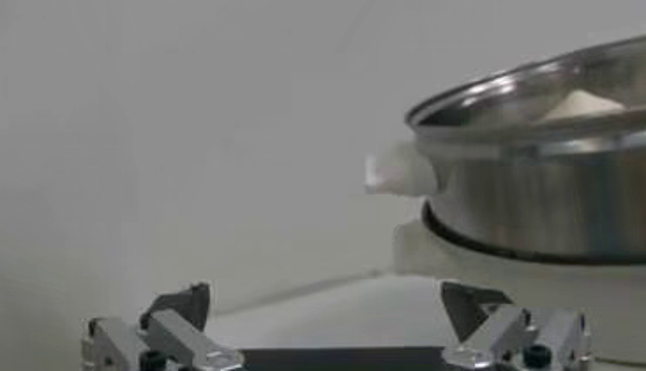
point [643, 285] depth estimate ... 27.9 cm.
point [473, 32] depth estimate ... 66.8 cm.
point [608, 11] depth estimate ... 66.6 cm.
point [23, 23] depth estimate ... 65.7 cm.
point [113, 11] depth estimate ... 65.6 cm.
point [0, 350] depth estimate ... 74.7 cm.
